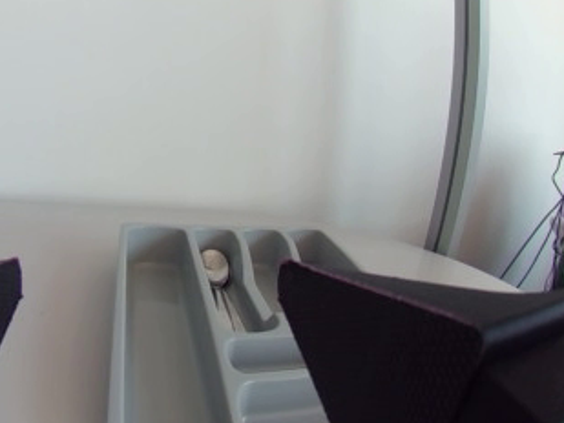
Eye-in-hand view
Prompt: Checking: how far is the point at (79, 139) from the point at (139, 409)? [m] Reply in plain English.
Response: The vector from the point at (79, 139) to the point at (139, 409) has a length of 0.578 m.

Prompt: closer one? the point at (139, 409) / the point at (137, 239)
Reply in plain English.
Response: From the camera's viewpoint, the closer of the point at (139, 409) and the point at (137, 239) is the point at (139, 409).

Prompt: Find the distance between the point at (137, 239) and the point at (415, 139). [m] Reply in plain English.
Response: The Euclidean distance from the point at (137, 239) to the point at (415, 139) measures 0.690 m.

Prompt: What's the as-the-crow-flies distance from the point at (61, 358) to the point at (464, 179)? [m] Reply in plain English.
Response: The 3D distance between the point at (61, 358) and the point at (464, 179) comes to 0.664 m.

